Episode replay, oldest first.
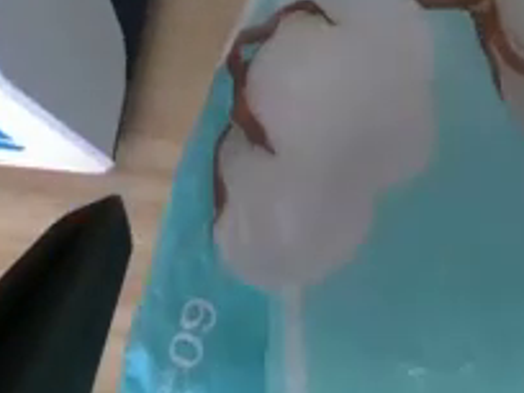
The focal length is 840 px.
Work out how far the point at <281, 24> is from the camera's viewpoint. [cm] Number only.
13.5
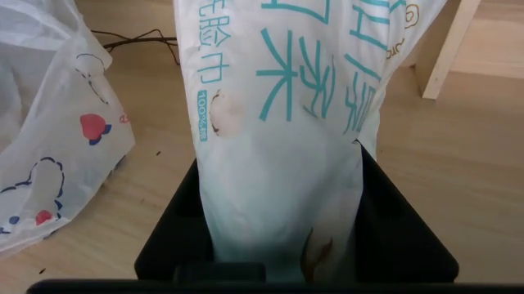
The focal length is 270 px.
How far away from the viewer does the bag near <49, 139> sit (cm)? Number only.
19.5
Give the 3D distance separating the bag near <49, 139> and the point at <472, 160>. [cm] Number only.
35.8
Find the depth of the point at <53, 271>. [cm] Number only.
19.0
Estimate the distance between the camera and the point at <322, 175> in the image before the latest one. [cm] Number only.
12.6
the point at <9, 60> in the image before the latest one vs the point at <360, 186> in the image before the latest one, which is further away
point at <9, 60> in the image before the latest one
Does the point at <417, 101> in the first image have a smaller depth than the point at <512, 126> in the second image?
yep
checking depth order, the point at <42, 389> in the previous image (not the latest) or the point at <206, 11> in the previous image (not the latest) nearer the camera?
point at <42, 389> in the previous image (not the latest)
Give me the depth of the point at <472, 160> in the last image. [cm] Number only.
24.9
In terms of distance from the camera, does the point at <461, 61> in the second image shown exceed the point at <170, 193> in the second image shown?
yep
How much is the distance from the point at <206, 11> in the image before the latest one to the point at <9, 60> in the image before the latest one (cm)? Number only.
6.0
